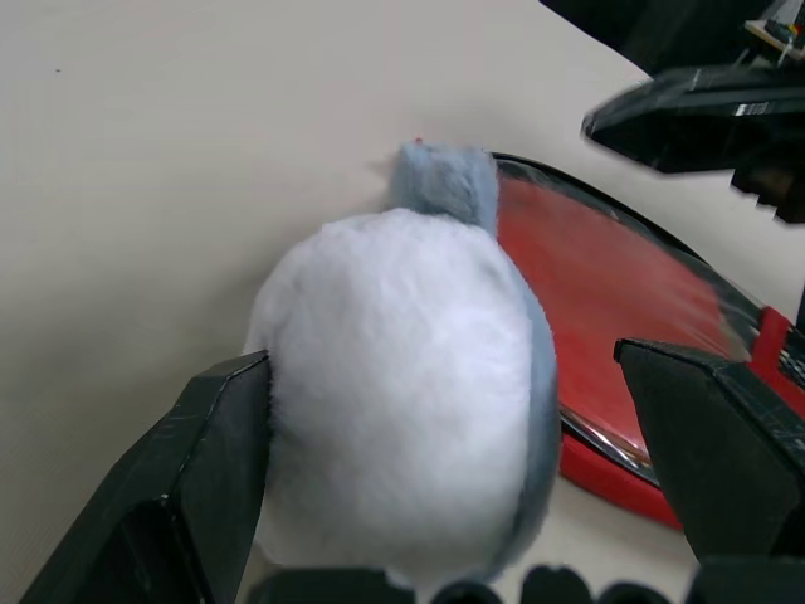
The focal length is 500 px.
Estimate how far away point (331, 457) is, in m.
0.08
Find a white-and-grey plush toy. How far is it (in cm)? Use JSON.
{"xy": [410, 402], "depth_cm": 7.8}
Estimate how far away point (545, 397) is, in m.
0.09
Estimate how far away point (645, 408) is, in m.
0.10
